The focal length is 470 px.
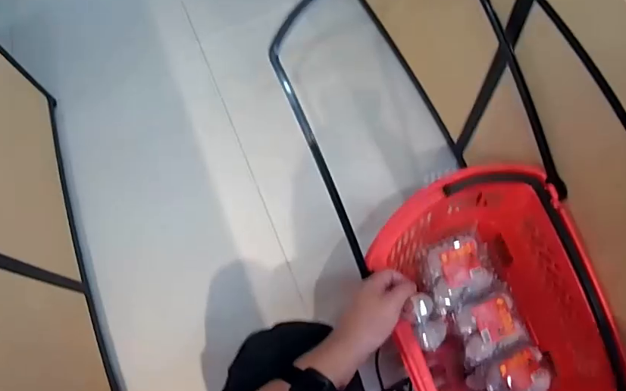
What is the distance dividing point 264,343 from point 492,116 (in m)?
0.52

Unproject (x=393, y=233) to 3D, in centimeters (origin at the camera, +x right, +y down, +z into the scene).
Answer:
(11.5, 5.4, 65.4)

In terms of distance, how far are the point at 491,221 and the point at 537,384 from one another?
301 mm

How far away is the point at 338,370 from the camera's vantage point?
0.48 m

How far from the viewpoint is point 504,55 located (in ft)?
2.07

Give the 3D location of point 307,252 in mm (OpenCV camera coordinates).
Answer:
(-11, 118, 969)

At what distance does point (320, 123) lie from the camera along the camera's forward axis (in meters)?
1.14

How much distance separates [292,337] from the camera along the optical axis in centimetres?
60.7

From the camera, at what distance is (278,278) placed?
0.97 m

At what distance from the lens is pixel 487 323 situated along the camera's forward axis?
2.426 feet

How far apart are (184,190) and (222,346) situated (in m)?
0.36

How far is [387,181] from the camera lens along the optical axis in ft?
3.40

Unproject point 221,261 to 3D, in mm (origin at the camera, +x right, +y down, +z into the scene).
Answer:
(-194, 141, 976)

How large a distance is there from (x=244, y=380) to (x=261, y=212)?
46.8 centimetres

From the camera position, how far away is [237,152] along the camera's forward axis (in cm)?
104.2

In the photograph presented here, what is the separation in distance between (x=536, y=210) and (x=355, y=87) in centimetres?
61.7

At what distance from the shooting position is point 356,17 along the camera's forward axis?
3.811 ft
